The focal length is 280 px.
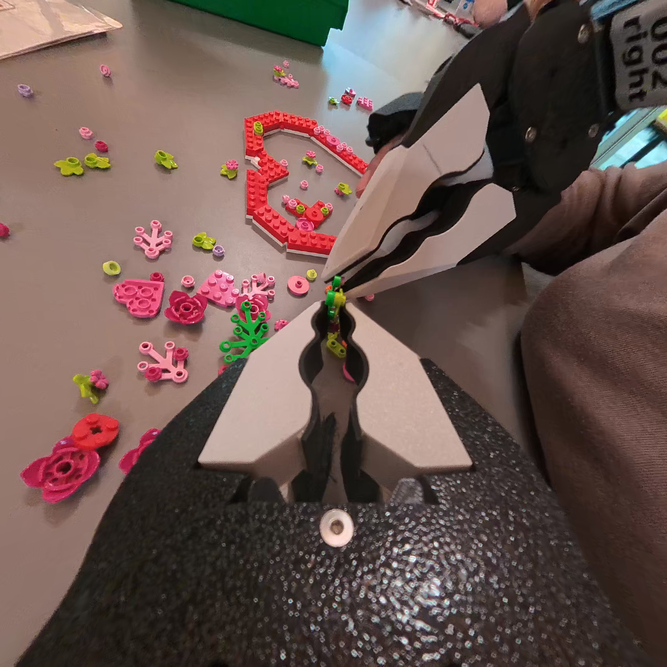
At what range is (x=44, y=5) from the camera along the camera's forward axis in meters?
0.259

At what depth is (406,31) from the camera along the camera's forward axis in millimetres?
758

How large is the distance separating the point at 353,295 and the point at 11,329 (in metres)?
0.169

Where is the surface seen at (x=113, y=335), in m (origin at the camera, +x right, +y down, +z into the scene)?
(-0.119, 0.001, 0.151)

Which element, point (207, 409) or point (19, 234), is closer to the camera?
point (207, 409)

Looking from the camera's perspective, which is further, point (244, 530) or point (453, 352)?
point (453, 352)

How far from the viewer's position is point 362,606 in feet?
0.135

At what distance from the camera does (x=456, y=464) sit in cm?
6.4

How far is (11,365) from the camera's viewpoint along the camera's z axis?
13.1cm

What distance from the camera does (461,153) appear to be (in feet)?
0.406

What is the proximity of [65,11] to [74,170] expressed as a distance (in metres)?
0.222

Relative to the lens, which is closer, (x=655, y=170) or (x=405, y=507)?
(x=405, y=507)

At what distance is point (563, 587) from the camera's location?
0.151 ft

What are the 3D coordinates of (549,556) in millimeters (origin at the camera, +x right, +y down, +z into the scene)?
(38, 40, 50)

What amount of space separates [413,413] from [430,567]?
36 mm

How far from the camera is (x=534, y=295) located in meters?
0.311

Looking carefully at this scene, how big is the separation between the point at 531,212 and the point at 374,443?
0.154 meters
